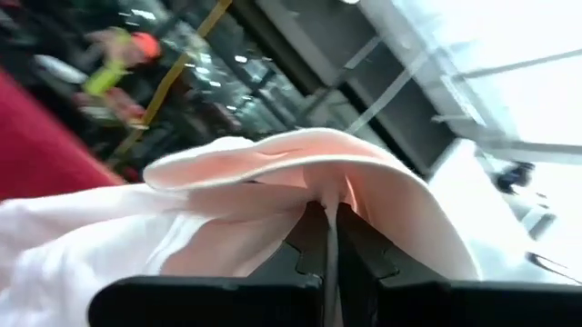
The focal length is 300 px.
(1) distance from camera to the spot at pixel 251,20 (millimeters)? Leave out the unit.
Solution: 2893
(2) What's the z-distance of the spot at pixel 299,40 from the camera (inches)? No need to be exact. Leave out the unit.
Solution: 119
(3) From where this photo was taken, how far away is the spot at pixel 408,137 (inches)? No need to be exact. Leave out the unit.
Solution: 137
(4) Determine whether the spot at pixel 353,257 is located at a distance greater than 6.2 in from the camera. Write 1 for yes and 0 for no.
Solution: 0
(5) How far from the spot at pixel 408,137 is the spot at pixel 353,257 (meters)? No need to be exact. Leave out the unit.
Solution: 3.68
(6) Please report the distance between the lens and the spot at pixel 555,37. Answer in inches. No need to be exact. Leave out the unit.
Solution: 87
